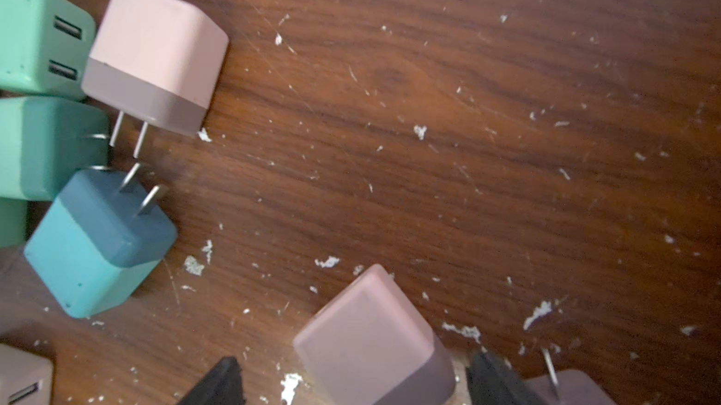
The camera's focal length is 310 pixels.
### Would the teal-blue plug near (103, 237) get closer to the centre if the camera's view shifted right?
no

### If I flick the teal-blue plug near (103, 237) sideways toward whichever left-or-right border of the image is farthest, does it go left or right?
right

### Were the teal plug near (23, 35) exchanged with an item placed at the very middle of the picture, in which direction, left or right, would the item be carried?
left

